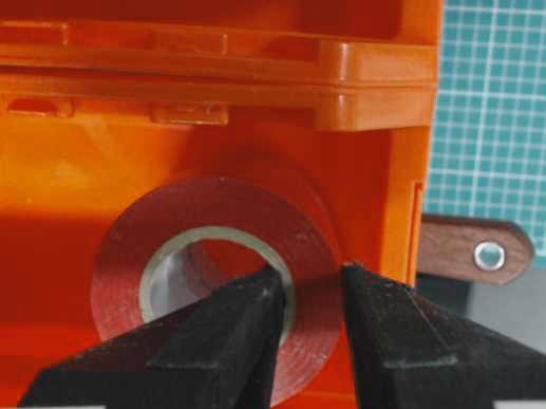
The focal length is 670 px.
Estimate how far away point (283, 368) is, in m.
0.16
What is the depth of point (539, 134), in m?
0.42
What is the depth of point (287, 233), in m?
0.15
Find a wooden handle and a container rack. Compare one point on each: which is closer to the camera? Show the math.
Wooden handle: at (475, 248), depth ≈ 25.9 cm
Container rack: at (244, 95), depth ≈ 14.3 cm
Compare the depths: 14.3 < 25.9
Closer to the camera: container rack
